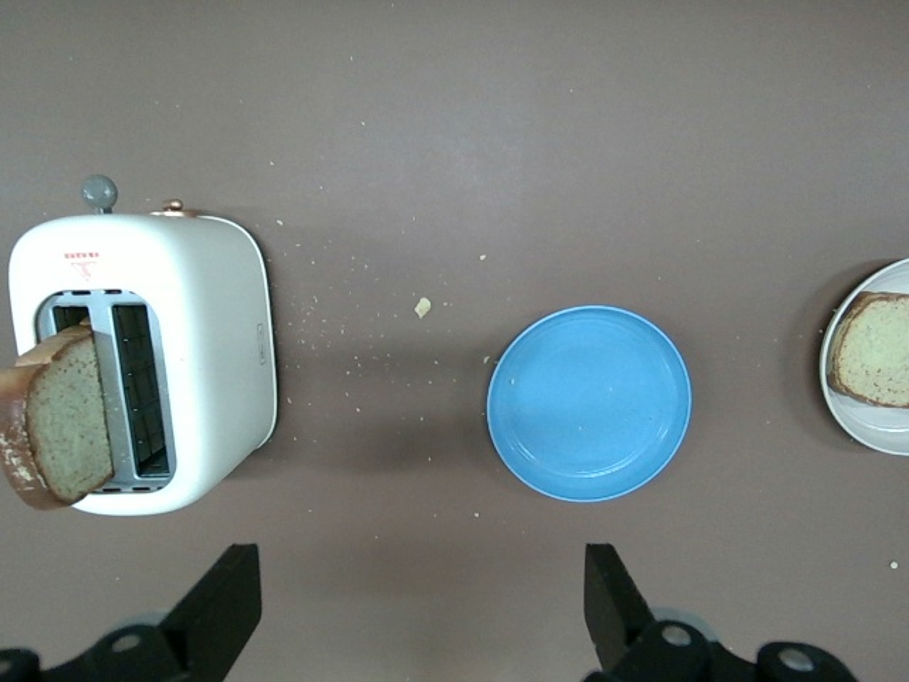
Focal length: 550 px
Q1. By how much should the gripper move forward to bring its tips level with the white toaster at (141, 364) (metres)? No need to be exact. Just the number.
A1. 0.25

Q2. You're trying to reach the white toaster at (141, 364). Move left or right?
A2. left

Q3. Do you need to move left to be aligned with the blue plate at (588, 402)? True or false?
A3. False.

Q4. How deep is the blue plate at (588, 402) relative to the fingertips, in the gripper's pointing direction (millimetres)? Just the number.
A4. 388

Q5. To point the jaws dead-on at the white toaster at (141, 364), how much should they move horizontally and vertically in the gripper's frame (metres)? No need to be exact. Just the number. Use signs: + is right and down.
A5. -0.23, -0.03

